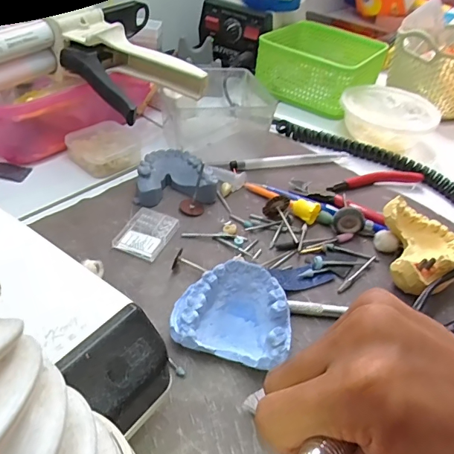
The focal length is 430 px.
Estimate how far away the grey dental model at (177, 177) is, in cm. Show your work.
Opposite edges: (136, 180), (217, 180)
Real size ≈ 7.0 cm
Size in the image = 217 - 136 = 81 px
Distance from the camera = focal length * real size / size in the image = 430 * 7.0 / 81 = 37.2 cm
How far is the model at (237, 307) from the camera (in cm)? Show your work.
Opposite edges: (169, 317), (290, 317)
Real size ≈ 7.3 cm
Size in the image = 290 - 169 = 121 px
Distance from the camera = focal length * real size / size in the image = 430 * 7.3 / 121 = 25.9 cm
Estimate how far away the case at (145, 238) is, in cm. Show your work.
Opposite edges: (112, 247), (178, 220)
Real size ≈ 5.4 cm
Size in the image = sqrt((178 - 112)^2 + (247 - 220)^2) = 71 px
Distance from the camera = focal length * real size / size in the image = 430 * 5.4 / 71 = 32.7 cm
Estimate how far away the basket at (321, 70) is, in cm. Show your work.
Opposite edges: (257, 47), (375, 82)
Real size ≈ 15.9 cm
Size in the image = sqrt((375 - 257)^2 + (82 - 47)^2) = 123 px
Distance from the camera = focal length * real size / size in the image = 430 * 15.9 / 123 = 55.6 cm
